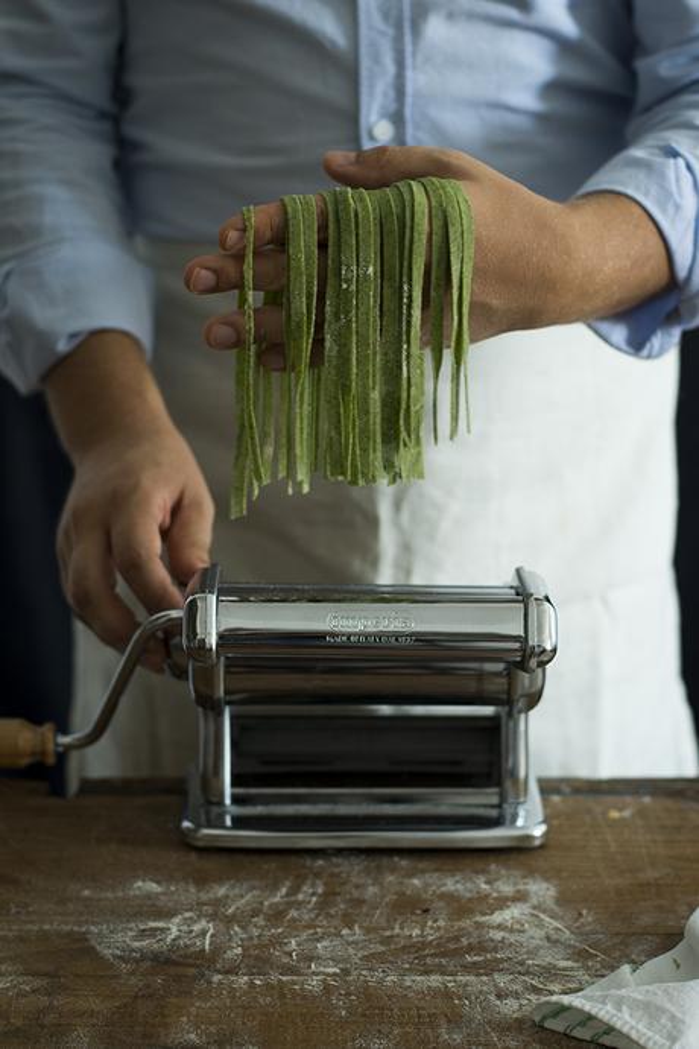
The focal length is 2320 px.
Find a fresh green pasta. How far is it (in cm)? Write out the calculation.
Pixel: (356, 339)
Edge pixels: (240, 516), (426, 178)
Size in pixels = sqrt((426 - 240)^2 + (516 - 178)^2) = 386 px
True size ≈ 20.5 cm
Distance from the camera = focal length * true size / size in pixels = 2320 * 20.5 / 386 = 123.2 cm
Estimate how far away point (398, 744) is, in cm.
131.7
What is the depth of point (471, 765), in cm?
131.9
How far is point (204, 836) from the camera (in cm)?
126.9
